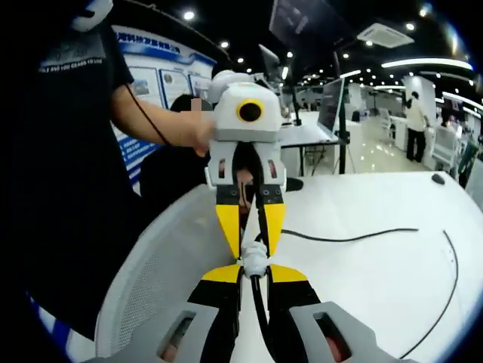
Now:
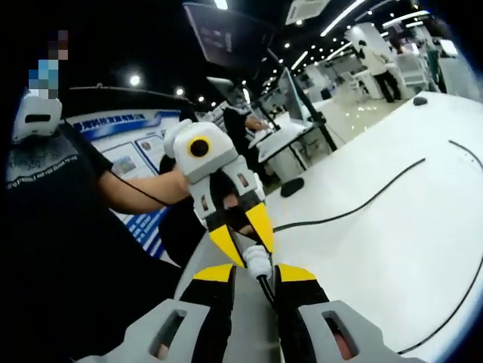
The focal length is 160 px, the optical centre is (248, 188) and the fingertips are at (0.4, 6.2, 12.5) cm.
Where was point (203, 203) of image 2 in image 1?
[220, 168]
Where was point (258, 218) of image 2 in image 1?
[274, 217]
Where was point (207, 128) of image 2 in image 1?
[269, 98]
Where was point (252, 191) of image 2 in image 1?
[277, 186]
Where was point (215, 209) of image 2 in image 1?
[232, 183]
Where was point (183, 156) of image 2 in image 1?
[227, 109]
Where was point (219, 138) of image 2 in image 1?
[273, 114]
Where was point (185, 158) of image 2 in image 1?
[228, 113]
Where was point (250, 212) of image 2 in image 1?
[269, 207]
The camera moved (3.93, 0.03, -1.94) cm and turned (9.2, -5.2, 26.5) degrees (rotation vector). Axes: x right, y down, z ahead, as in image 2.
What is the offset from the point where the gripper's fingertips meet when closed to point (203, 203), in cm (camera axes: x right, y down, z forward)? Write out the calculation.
In image 1: (220, 168)
Lens distortion: small
Without the rotation = (220, 168) rotated by (-9.2, 5.2, -26.5) degrees = (234, 204)
Parallax in x = 234 - 203 = 31 px
Pixels from centre = 234 - 248 = -14 px
Depth = (focal length × move right - pixels from centre × move ahead) / parallax = (160 × 3.93 - (-14) × (-1.94)) / 31 = (628.8 - 27.16) / 31 = 601.64 / 31 = 19.4 cm
Right of the camera ≈ -5.6 cm
Down from the camera ≈ 1.9 cm
Offset = (right, down, depth) - fingertips = (-5.6, 1.9, 19.4) - (0.4, 6.2, 12.5) = (-6.0, -4.3, 6.9) cm
If I closed now, would that point be between the fingertips? no
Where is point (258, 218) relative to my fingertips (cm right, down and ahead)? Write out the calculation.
In image 1: (274, 217)
Lens distortion: small
Without the rotation = (274, 217) rotated by (-9.2, 5.2, -26.5) degrees = (307, 225)
Parallax in x = 307 - 258 = 49 px
Pixels from centre = 307 - 248 = 59 px
Depth = (focal length × move right - pixels from centre × move ahead) / parallax = (160 × 3.93 - 59 × (-1.94)) / 49 = (628.8 - (-114.46)) / 49 = 743.26 / 49 = 15.2 cm
Right of the camera = (x - centre x) × depth / focal length = (258 - 248) × 15.2 / 160 = 0.9 cm
Down from the camera = (y - centre y) × depth / focal length = (218 - 188) × 15.2 / 160 = 2.9 cm
Offset = (right, down, depth) - fingertips = (0.9, 2.9, 15.2) - (0.4, 6.2, 12.5) = (0.5, -3.3, 2.7) cm
If I closed now, would that point be between the fingertips? no
